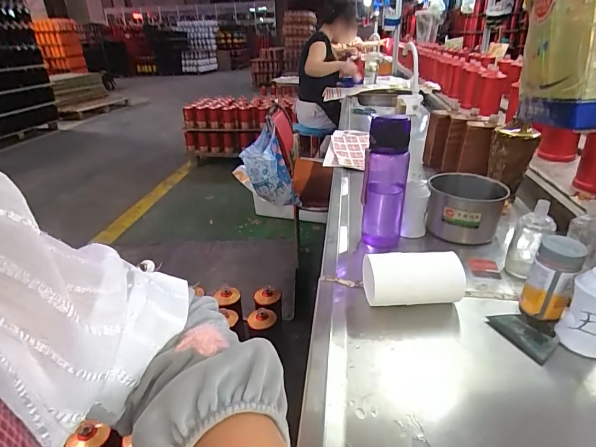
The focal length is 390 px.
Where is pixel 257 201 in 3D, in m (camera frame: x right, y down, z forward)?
(-0.259, -0.139, 2.489)

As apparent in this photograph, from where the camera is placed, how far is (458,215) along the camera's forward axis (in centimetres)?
69.2

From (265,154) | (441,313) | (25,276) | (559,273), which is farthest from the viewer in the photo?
(265,154)

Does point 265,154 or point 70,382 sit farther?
point 265,154

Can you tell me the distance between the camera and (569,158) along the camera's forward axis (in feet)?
3.453

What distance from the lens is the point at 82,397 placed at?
225 millimetres

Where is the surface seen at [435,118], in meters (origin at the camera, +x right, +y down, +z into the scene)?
(0.384, -0.293, 1.081)

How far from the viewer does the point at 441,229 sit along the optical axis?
728 millimetres

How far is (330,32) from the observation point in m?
2.589

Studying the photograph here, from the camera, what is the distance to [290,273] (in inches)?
71.43

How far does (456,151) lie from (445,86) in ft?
4.662

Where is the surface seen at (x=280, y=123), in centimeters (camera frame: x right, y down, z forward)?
(-7.8, -45.3, 175.7)

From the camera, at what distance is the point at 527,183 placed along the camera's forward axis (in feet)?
2.998

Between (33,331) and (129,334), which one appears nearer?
(33,331)

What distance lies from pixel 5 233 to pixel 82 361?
8.2cm

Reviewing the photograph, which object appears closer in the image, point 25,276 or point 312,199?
point 25,276

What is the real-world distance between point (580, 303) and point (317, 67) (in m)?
2.370

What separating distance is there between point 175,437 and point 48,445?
0.076 meters

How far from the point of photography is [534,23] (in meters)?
0.431

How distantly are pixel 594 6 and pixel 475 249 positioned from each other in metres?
0.429

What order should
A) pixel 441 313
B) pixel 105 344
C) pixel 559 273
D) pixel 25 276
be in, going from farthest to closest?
pixel 441 313, pixel 559 273, pixel 105 344, pixel 25 276

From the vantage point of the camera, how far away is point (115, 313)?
25.1cm

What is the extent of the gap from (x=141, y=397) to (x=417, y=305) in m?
0.401
